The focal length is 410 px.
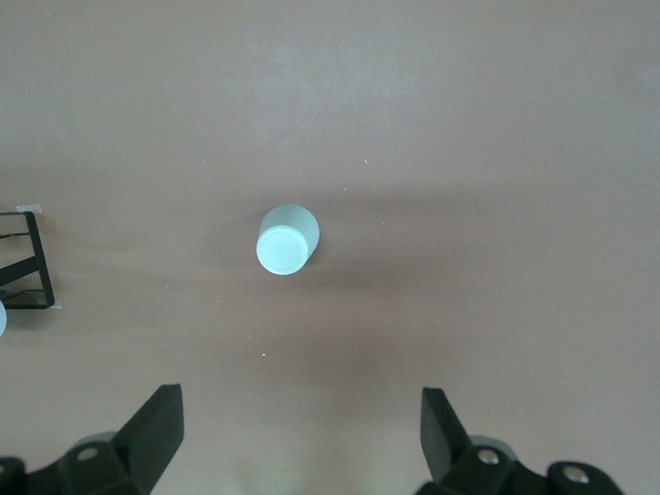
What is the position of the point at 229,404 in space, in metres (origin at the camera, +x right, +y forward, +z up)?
(-0.147, 0.592, -0.231)

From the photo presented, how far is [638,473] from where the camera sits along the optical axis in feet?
2.01

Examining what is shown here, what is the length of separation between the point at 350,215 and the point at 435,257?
0.12 m

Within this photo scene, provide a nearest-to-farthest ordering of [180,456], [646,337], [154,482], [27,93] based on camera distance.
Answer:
[154,482] < [27,93] < [646,337] < [180,456]

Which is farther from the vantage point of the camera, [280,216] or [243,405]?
[243,405]

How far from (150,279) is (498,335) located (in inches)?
18.84

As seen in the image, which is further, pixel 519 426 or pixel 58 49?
pixel 519 426

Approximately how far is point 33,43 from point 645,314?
839 millimetres

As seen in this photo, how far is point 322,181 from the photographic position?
1.649 ft

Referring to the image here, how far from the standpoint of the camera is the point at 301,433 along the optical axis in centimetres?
60.5

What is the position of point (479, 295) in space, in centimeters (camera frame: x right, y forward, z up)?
(19.9, 53.8, -6.4)

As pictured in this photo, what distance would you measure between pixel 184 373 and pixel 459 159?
474 millimetres

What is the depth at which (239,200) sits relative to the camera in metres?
0.51

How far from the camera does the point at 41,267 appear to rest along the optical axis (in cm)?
53.2

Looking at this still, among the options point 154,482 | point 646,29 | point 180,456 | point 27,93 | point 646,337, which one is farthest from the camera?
point 180,456

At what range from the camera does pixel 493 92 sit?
18.48 inches

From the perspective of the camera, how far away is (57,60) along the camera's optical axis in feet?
1.54

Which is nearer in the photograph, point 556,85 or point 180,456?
point 556,85

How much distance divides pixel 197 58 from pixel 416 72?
0.25 metres

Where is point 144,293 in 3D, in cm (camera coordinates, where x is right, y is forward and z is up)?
(-25.2, 54.8, -6.2)

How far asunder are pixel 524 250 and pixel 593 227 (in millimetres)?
90

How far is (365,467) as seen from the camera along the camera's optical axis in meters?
0.62

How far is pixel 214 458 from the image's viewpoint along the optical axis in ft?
2.04
